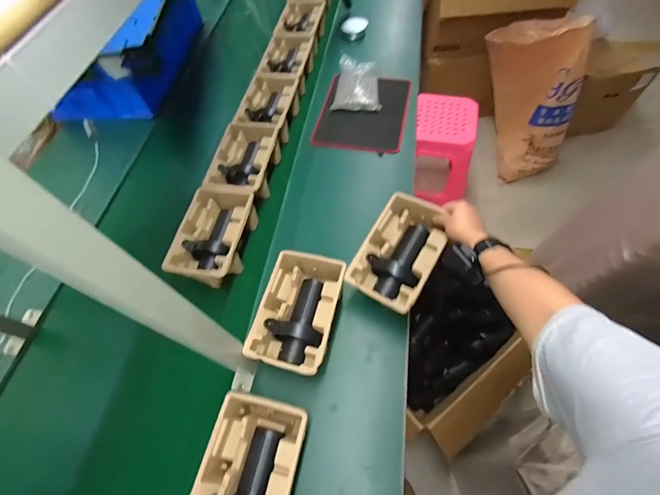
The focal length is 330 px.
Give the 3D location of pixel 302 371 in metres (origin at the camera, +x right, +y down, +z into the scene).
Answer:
(-0.048, 0.216, 0.572)

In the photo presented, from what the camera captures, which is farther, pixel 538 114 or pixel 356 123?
pixel 538 114

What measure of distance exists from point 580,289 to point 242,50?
5.641ft

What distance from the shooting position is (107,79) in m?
0.952

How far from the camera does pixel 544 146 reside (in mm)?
1546

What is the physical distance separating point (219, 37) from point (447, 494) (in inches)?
77.33

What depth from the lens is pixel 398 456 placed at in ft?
1.899

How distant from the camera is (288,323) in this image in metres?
0.636

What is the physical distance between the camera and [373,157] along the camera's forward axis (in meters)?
0.944

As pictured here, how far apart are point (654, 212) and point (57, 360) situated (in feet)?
4.990

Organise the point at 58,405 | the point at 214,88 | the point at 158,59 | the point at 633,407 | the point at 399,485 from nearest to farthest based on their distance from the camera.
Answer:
the point at 633,407
the point at 399,485
the point at 58,405
the point at 158,59
the point at 214,88

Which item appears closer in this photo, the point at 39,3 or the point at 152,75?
the point at 39,3

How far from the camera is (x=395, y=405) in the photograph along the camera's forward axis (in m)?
0.614

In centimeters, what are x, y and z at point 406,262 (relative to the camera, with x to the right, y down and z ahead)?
(15.2, 3.0, 65.3)

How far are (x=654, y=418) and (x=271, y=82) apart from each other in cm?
104.3

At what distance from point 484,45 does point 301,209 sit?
4.172 ft

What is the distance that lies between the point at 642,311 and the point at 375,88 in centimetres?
106.7

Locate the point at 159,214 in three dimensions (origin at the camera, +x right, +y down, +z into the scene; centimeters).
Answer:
(-55.8, -10.9, 107.4)

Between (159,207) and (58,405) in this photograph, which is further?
(159,207)

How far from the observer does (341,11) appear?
4.130 feet

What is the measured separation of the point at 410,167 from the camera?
94.9cm

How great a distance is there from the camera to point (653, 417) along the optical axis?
21.0 centimetres

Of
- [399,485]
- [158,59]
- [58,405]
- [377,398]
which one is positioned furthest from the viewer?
[158,59]
